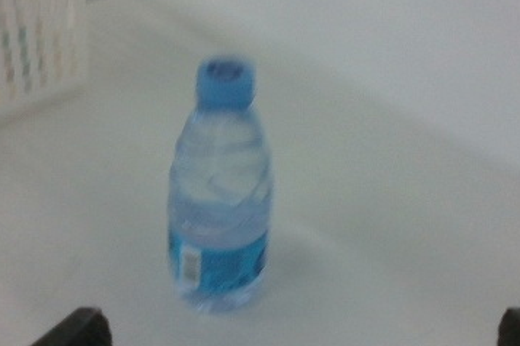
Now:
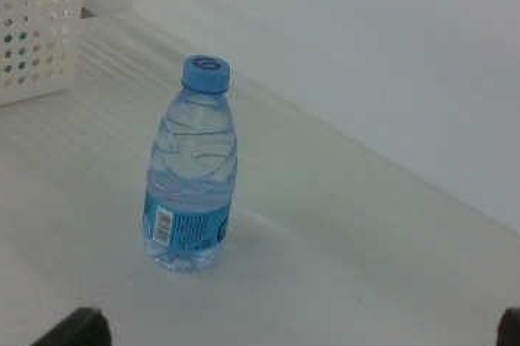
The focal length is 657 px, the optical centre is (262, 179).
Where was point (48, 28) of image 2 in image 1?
[51, 20]
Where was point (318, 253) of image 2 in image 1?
[378, 270]
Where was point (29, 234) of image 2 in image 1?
[43, 278]
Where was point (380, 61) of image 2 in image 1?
[437, 25]
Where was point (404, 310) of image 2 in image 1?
[487, 338]
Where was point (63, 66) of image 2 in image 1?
[74, 63]
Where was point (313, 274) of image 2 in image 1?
[375, 298]
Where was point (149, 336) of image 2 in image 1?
out of view
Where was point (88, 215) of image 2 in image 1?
[109, 247]
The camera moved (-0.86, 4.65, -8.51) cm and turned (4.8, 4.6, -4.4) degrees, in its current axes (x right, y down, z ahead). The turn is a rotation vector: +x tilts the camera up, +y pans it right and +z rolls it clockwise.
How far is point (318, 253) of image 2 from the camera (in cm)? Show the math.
In image 1: (378, 270)
Lens distortion: small
Corrected for the turn = (378, 270) rotated by (-4.8, -4.6, 4.4) degrees = (316, 332)
Shift in y = 332 - 253 = 79 px
Pixels from centre = 332 - 179 = 153 px
Depth = (focal length * move down - pixels from centre * move ahead) / shift = (657 * 4.65 - 153 * (-8.51)) / 79 = (3055.05 - (-1302.03)) / 79 = 4357.08 / 79 = 55.2 cm
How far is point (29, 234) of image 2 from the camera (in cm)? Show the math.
In image 1: (43, 278)
Lens distortion: small
Corrected for the turn = (43, 278) rotated by (-4.8, -4.6, 4.4) degrees = (-31, 319)
Shift in y = 319 - 234 = 85 px
Pixels from centre = 319 - 179 = 140 px
Depth = (focal length * move down - pixels from centre * move ahead) / shift = (657 * 4.65 - 140 * (-8.51)) / 85 = (3055.05 - (-1191.4)) / 85 = 4246.45 / 85 = 50.0 cm
